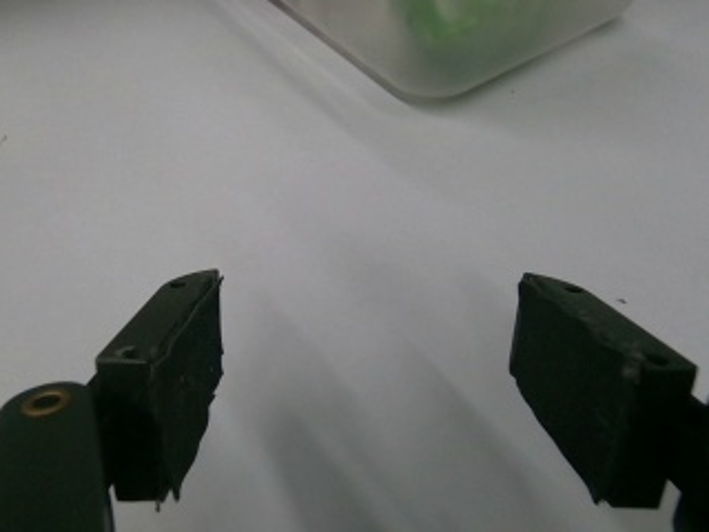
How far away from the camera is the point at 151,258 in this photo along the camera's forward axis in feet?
0.475

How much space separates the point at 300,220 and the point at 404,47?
0.074 meters

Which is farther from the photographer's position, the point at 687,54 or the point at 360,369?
the point at 687,54

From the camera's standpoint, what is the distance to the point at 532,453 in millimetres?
114

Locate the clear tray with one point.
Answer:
(450, 43)

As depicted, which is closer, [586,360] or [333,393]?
[586,360]

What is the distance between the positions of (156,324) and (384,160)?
0.116 meters

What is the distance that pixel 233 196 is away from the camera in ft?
0.526

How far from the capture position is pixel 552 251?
5.84 inches

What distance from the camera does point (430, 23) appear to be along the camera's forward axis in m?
0.157

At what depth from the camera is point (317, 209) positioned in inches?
6.18

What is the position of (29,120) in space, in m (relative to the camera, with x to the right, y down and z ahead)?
(-0.130, -0.058, 0.184)

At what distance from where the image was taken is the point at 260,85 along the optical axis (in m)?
0.196

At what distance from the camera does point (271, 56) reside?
0.684 ft

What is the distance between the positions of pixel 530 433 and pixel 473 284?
0.140 ft

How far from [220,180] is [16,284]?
7.1cm

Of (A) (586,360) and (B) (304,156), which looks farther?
(B) (304,156)

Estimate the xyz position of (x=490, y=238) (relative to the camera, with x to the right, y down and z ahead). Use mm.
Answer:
(41, -9, 151)
